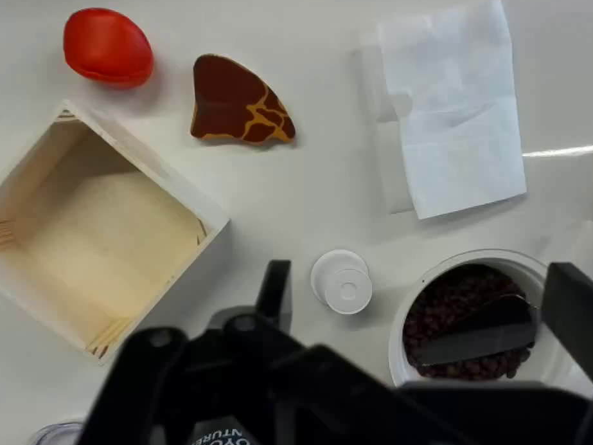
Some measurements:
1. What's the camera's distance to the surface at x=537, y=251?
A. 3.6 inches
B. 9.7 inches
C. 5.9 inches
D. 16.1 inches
D
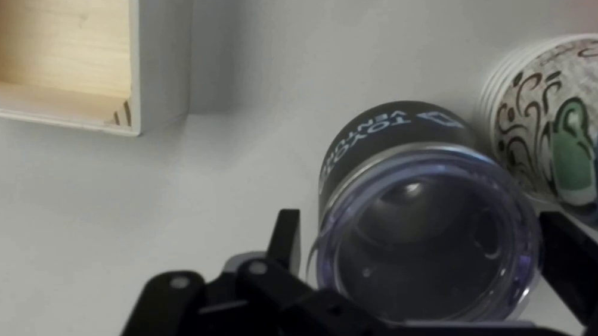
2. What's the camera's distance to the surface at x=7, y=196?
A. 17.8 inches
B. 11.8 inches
B
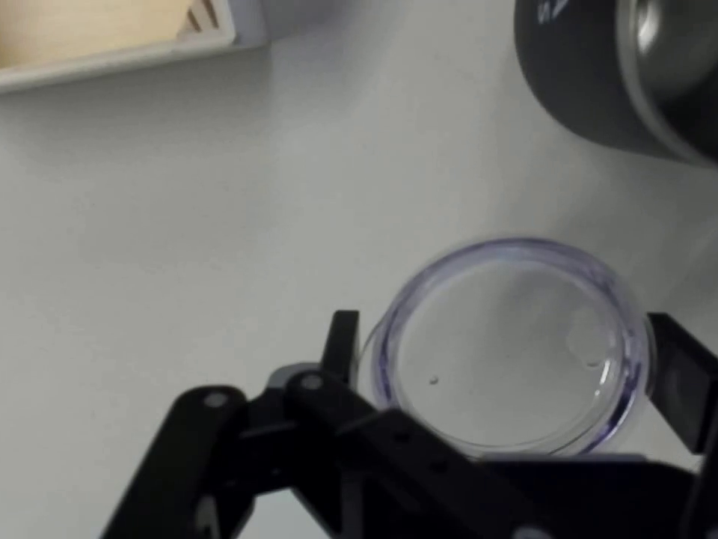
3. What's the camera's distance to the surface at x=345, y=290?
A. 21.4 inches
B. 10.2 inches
B
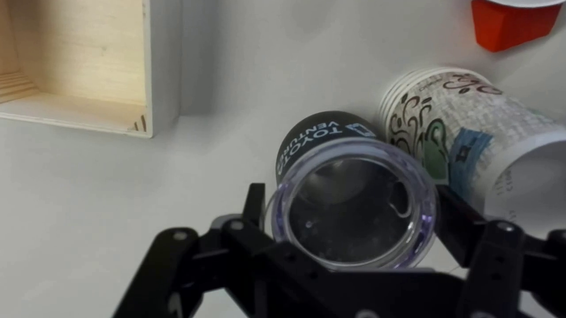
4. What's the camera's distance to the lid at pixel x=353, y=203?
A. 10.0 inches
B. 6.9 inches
B
